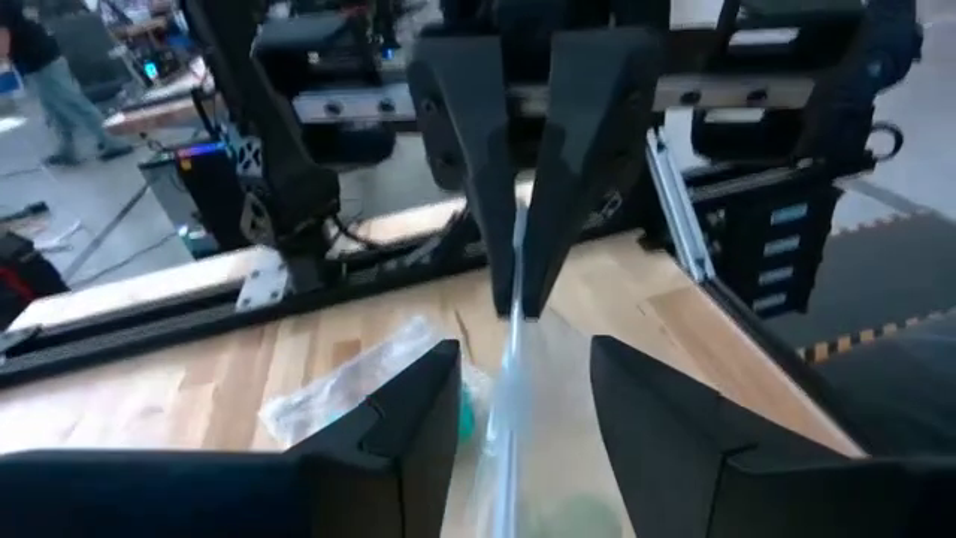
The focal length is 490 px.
fingertips to the plastic bag at (296, 413)	34.9 centimetres
